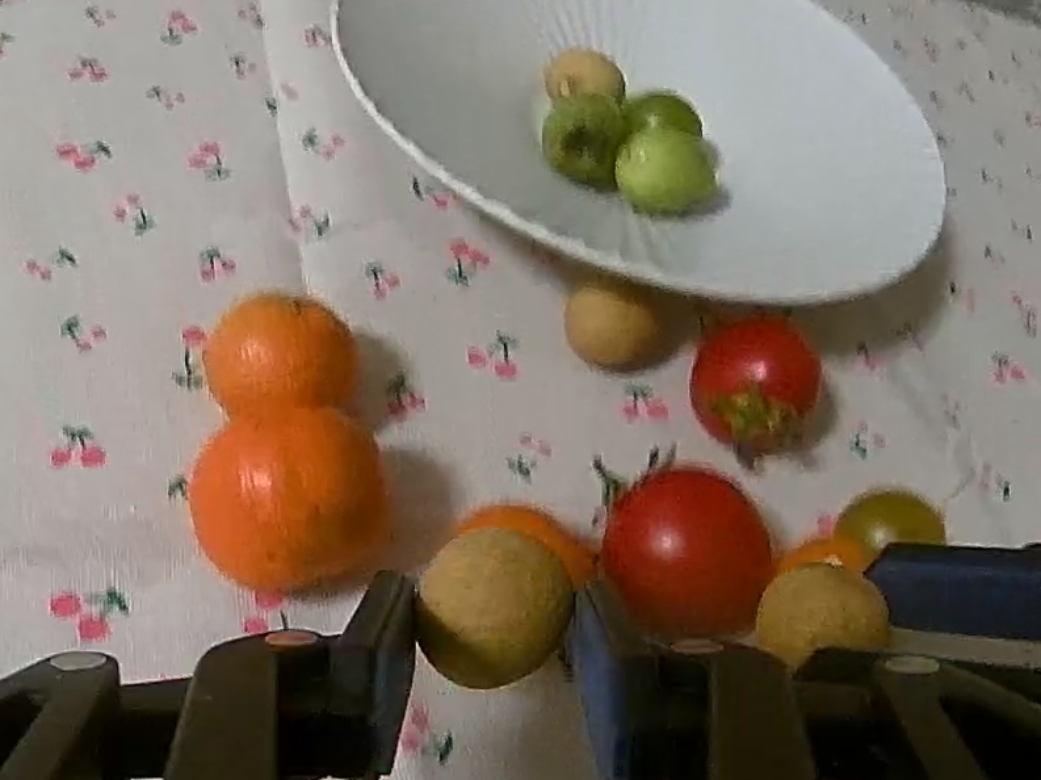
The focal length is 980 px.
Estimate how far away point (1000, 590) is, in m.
0.155
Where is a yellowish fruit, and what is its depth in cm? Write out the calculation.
Pixel: (495, 592)
Edges: (491, 689), (497, 527)
Size in the image = sqrt((497 - 491)^2 + (689 - 527)^2) = 162 px
True size ≈ 2.6 cm
Distance = focal length * true size / size in the image = 980 * 2.6 / 162 = 15.7 cm
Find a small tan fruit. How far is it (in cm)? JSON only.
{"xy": [823, 604], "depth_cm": 17.0}
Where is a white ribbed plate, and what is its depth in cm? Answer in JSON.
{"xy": [452, 19], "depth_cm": 32.8}
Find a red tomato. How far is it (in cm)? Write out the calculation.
Pixel: (685, 545)
Edges: (601, 551), (771, 551)
Size in the image = 771 - 601 = 170 px
True size ≈ 4.0 cm
Distance = focal length * true size / size in the image = 980 * 4.0 / 170 = 23.1 cm
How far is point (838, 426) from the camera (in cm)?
28.2
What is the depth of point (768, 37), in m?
0.361
